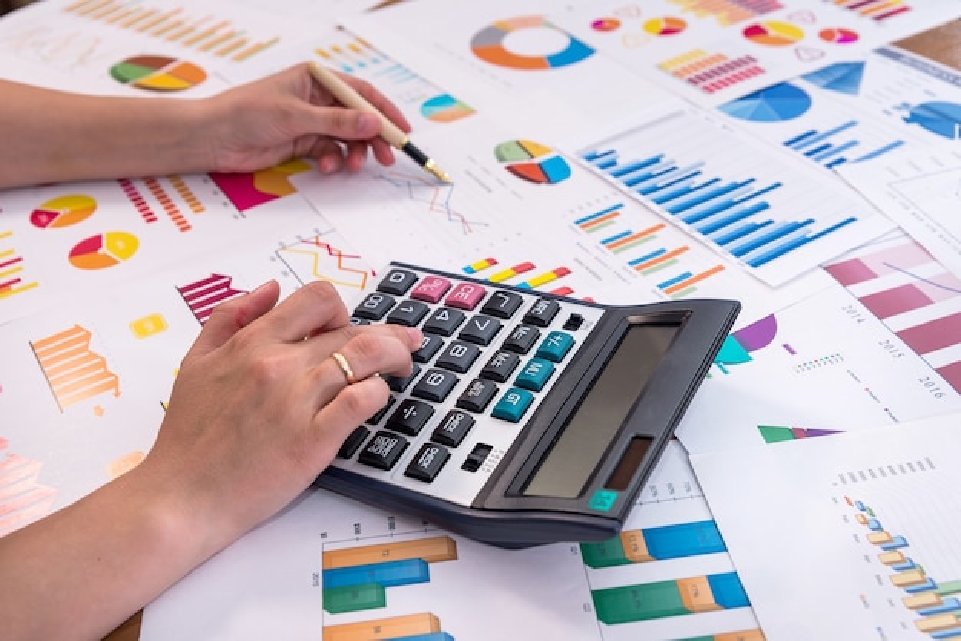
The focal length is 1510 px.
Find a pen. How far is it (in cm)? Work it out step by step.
Position in the image: (369, 108)
Opposite edges: (309, 63), (452, 181)
Apparent size = √((452 − 309)² + (181 − 63)²) = 185 px
Actual size ≈ 9.9 cm
Distance = focal length × actual size / apparent size = 1510 × 9.9 / 185 = 80.8 cm
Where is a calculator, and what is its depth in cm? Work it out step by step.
Position in the image: (525, 407)
Opposite edges: (317, 480), (713, 361)
Apparent size = √((713 − 317)² + (480 − 361)²) = 413 px
Actual size ≈ 16.9 cm
Distance = focal length × actual size / apparent size = 1510 × 16.9 / 413 = 61.8 cm
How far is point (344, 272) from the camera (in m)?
0.723
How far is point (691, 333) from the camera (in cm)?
63.1
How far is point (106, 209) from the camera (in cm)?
77.6
